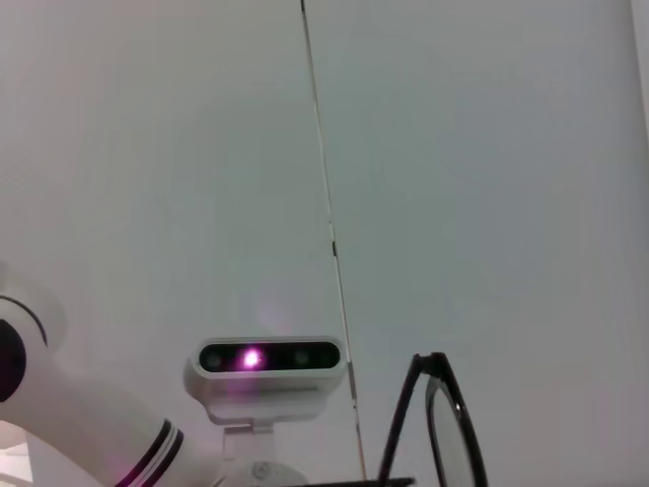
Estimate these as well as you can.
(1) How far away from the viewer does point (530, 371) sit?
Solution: ~800 millimeters
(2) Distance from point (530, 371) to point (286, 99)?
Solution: ~467 millimeters
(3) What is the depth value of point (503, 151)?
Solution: ~786 millimeters
